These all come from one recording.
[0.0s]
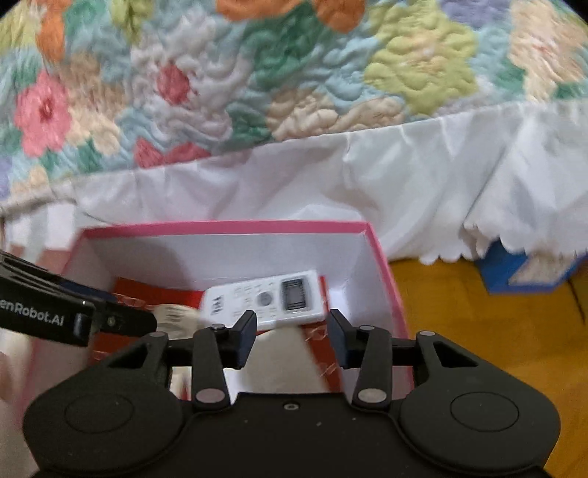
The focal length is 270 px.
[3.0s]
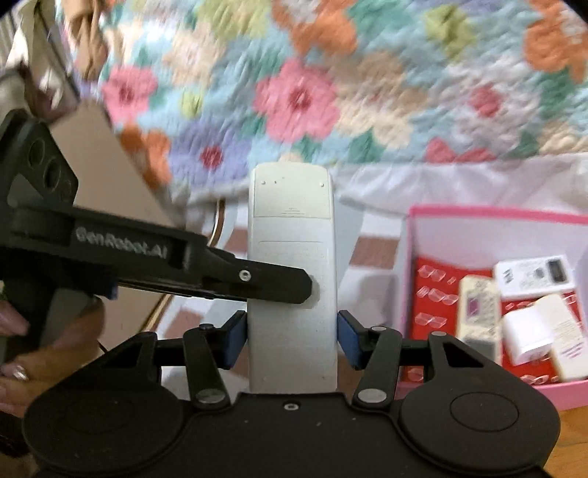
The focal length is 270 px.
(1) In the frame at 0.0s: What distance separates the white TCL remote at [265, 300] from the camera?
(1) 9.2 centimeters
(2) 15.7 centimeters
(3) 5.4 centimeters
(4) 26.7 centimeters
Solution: 4
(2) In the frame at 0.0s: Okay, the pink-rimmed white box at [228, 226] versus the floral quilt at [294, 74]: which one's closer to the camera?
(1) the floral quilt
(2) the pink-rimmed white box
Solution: 1
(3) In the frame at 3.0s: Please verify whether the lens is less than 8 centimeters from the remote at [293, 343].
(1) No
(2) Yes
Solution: 1
